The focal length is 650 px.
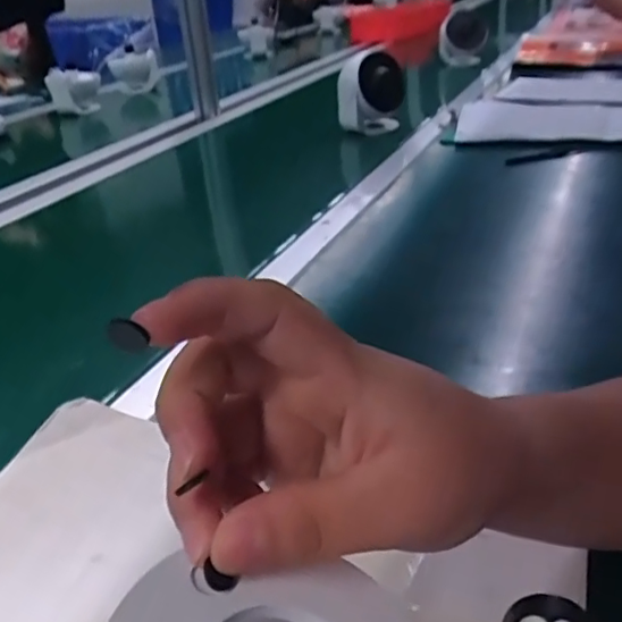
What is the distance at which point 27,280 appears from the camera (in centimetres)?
202.9

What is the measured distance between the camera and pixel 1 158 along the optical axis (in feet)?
4.228

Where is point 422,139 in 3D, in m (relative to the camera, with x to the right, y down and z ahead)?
(0.191, -0.293, 1.106)

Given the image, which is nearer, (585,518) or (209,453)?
(209,453)

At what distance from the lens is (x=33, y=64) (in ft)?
5.879

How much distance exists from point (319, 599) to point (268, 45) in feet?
6.468

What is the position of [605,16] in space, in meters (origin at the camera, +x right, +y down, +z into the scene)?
(0.879, -0.879, 1.936)

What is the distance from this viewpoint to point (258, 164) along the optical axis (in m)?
1.316

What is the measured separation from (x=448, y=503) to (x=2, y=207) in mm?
875

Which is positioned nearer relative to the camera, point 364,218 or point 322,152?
point 364,218

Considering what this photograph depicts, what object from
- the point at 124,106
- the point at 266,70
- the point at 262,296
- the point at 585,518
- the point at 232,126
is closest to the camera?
the point at 262,296

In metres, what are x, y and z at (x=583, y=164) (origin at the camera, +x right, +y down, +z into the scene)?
(0.381, -0.205, 0.907)

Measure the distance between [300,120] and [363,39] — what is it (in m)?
0.825

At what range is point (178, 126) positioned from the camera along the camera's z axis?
1299mm

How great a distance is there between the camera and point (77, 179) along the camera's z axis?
959 millimetres

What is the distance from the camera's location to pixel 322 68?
1.590 metres

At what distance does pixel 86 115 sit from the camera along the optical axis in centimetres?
142.6

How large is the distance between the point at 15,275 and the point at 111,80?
71.8 centimetres

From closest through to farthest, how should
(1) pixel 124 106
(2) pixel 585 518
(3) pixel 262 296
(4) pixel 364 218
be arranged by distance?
(3) pixel 262 296 < (2) pixel 585 518 < (4) pixel 364 218 < (1) pixel 124 106

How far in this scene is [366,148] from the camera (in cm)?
116.3

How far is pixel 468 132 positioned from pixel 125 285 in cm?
148.3

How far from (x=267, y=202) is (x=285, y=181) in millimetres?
68

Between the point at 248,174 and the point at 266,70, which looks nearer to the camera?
the point at 248,174
